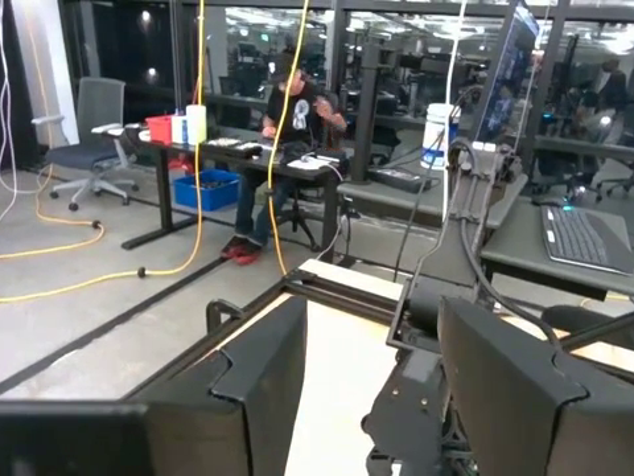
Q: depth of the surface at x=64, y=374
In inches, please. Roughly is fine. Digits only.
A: 72
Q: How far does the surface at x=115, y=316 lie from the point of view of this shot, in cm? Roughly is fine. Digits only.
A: 222
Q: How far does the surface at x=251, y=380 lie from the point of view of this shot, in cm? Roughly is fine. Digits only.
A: 7
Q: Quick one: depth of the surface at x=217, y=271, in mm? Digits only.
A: 2691
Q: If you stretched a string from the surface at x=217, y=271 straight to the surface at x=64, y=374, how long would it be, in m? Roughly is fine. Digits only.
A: 1.04
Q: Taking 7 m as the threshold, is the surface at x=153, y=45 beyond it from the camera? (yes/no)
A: No.
